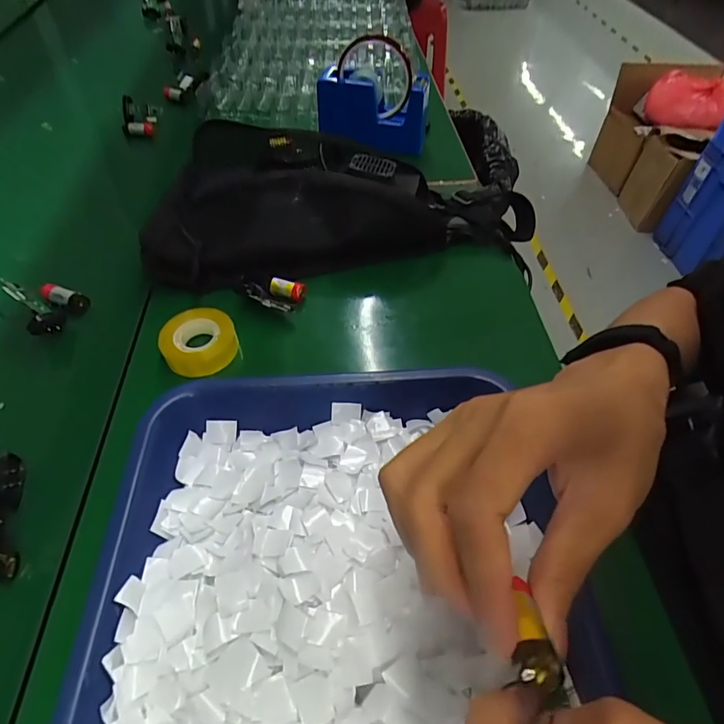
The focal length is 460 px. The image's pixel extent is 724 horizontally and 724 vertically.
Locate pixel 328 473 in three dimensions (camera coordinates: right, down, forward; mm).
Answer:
(-21, 70, 289)

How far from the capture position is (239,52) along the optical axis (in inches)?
28.67

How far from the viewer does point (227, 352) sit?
0.37 m

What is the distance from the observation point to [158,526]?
0.27 meters

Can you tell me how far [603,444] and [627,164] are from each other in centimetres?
249.2

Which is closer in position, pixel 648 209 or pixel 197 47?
pixel 197 47

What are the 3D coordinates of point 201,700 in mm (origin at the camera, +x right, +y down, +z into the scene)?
(-73, 154, 210)

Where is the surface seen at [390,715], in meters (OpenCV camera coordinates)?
(0.013, 0.161, 0.211)

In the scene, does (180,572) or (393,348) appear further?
(393,348)

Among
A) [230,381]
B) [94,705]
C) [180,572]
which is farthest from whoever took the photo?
[230,381]

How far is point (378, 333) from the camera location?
1.278ft

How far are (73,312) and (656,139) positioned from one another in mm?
2070

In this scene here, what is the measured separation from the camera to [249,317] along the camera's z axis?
16.10 inches

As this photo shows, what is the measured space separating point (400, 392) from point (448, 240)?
0.676ft

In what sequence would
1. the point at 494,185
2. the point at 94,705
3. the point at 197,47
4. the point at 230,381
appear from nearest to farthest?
1. the point at 94,705
2. the point at 230,381
3. the point at 197,47
4. the point at 494,185

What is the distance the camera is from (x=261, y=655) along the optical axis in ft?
0.72

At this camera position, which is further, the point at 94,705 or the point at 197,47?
the point at 197,47

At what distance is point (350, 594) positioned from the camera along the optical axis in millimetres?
232

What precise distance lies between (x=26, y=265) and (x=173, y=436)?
0.29 meters

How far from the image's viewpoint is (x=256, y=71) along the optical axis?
71.4cm

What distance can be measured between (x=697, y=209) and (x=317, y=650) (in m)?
1.89

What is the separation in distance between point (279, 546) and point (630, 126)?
257.3cm

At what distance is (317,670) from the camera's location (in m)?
0.21
